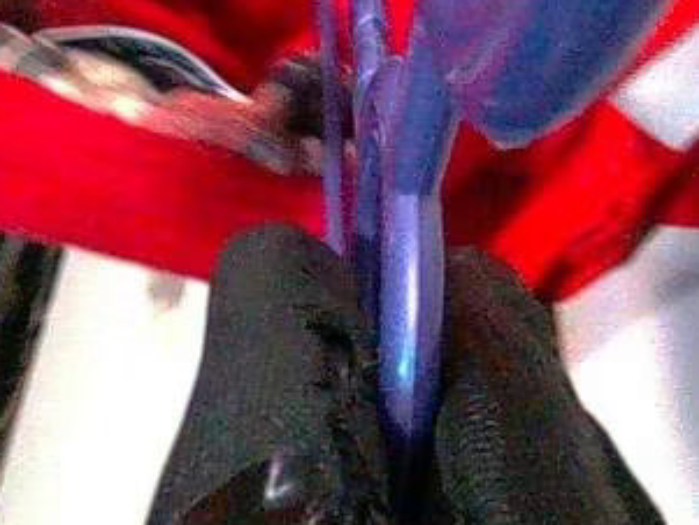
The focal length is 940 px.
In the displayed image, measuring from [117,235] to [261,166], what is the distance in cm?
3.3

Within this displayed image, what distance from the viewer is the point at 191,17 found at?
224 millimetres

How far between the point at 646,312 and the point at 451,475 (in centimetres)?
14.0

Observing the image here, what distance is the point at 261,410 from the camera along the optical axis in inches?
2.55

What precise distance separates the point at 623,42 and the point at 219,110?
0.14 meters

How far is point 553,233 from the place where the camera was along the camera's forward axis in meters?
0.22

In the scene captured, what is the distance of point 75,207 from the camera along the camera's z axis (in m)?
0.19

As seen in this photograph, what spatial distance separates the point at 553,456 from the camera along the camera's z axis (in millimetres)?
66

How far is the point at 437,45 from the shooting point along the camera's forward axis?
5.8cm

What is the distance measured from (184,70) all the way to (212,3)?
5.1cm

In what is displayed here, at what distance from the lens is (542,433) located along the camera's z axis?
67mm

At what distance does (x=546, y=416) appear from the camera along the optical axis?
68mm

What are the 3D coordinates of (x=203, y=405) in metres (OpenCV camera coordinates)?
(-0.011, 0.010, 0.068)

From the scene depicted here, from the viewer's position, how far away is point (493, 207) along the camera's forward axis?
0.24 meters

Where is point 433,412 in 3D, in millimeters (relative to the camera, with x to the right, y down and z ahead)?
(6, 11, 72)

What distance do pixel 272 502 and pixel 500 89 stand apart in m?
0.03

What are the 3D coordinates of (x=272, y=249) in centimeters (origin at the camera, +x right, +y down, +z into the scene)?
(-0.7, -0.1, 8.2)
